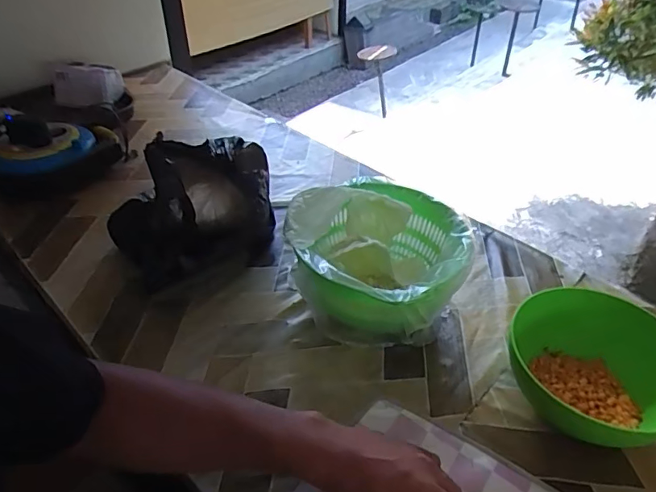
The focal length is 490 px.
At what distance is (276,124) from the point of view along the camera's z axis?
1.077 meters

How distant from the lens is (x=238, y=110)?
1.124 meters

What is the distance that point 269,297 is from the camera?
0.683 m

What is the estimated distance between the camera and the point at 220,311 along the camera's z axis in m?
0.659

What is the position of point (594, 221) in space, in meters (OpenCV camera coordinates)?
(1.340, -0.124, 2.458)

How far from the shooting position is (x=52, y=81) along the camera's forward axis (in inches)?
41.84

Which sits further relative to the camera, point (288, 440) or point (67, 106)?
point (67, 106)

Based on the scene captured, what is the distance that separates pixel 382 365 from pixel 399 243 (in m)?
0.191

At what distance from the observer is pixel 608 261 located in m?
2.271

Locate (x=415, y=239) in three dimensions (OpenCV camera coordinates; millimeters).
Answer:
(125, -10, 701)

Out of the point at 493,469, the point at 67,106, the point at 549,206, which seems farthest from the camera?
the point at 549,206

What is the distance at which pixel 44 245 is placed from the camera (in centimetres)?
73.2

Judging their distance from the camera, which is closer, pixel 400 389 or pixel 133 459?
pixel 133 459

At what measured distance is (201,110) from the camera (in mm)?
1141

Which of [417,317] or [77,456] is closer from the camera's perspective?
[77,456]

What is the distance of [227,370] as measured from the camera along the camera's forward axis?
0.591m

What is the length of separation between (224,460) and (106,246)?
1.408 feet

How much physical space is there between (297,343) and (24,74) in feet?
3.067

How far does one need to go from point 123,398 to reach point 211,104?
858 millimetres

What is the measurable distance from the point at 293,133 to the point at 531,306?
0.647m

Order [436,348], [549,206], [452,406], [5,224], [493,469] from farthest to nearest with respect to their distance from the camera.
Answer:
[549,206] > [5,224] > [436,348] > [452,406] > [493,469]

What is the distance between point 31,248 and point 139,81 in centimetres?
64.7

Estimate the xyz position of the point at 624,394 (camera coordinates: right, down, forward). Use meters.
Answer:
(0.334, 0.168, 0.552)
